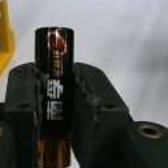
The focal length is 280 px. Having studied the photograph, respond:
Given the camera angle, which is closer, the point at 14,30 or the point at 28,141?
the point at 28,141

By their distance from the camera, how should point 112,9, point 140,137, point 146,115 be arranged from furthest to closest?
point 112,9
point 146,115
point 140,137

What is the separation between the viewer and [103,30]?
43.3cm

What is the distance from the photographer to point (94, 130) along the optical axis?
75mm

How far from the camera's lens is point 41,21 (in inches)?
16.86

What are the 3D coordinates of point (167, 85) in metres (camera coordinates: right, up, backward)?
(0.104, -0.001, -0.390)

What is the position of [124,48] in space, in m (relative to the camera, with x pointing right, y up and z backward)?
(0.055, 0.050, -0.417)

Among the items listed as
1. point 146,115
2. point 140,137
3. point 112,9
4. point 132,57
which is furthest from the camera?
point 112,9

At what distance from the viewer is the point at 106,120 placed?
0.243 feet

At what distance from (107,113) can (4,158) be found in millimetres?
28

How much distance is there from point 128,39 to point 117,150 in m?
0.36

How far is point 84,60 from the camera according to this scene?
15.55 inches

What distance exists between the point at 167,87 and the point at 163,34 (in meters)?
0.10

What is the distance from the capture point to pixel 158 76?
1.301 feet

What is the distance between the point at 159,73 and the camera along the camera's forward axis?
0.40 meters

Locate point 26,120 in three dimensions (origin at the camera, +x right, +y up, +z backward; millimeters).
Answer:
(-15, -9, -71)

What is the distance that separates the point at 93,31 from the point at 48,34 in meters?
0.35

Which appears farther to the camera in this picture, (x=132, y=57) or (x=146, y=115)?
(x=132, y=57)

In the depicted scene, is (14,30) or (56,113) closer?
(56,113)

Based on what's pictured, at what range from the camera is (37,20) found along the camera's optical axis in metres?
0.43

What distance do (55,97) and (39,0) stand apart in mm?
395

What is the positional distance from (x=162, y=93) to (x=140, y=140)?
12.61 inches

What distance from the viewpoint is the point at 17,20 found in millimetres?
424
